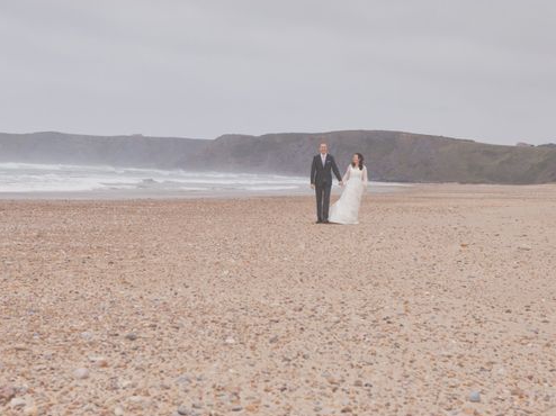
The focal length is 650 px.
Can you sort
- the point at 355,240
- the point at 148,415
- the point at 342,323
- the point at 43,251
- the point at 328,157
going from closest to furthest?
the point at 148,415, the point at 342,323, the point at 43,251, the point at 355,240, the point at 328,157

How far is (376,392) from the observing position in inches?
166

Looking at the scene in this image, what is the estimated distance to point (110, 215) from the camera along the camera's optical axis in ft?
57.0

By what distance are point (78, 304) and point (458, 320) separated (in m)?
3.72

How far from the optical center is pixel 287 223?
1599 cm

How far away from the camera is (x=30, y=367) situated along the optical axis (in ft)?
14.9

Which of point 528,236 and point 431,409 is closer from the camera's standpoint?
point 431,409

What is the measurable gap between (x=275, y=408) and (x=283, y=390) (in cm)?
29

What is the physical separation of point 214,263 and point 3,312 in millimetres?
3530

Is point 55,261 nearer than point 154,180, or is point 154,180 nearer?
point 55,261

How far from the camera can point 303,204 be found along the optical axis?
25.6 metres

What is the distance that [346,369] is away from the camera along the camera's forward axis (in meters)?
4.65

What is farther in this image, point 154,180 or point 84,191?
point 154,180

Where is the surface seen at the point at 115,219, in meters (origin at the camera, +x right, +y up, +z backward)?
(-4.05, -0.30, -16.03)

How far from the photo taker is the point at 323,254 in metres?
10.2

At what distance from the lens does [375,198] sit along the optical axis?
30.6 m

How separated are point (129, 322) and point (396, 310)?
8.45ft

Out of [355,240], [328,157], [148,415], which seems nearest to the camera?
[148,415]

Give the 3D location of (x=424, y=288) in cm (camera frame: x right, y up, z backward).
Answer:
(170, -93, -753)

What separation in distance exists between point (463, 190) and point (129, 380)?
145 feet

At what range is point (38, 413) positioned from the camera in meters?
3.77

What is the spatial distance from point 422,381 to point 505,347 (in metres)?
1.14

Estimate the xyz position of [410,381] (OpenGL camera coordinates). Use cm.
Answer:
(90, -119, -443)
